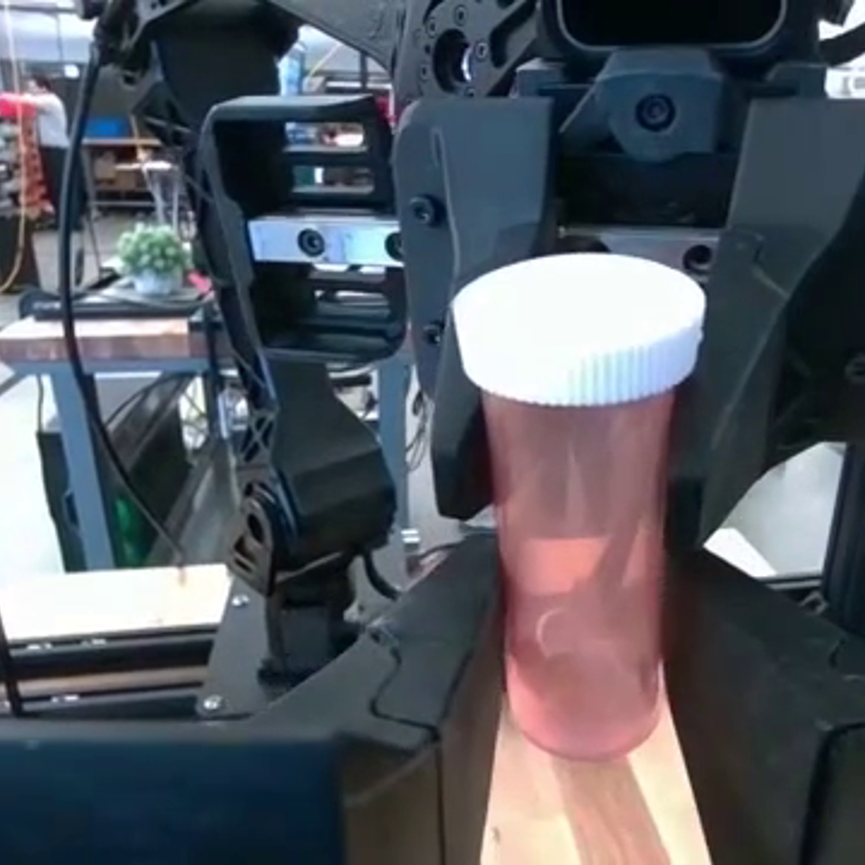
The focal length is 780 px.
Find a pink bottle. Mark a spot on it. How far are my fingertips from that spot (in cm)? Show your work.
Where the fingertips would meet: at (593, 574), depth: about 11.0 cm
Pink bottle: at (577, 325), depth: about 7.9 cm
Forward = object depth - fingertip depth = 7.9 - 11.0 = -3.1 cm
Right of the fingertips: about -0.4 cm
Down from the fingertips: about -3.0 cm
Straight-line distance = sqrt(forward^2 + right^2 + down^2) = sqrt((-3.1)^2 + (-0.4)^2 + (-3.0)^2) = 4.3 cm
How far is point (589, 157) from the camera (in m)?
0.165
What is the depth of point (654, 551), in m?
0.092
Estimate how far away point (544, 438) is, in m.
0.081
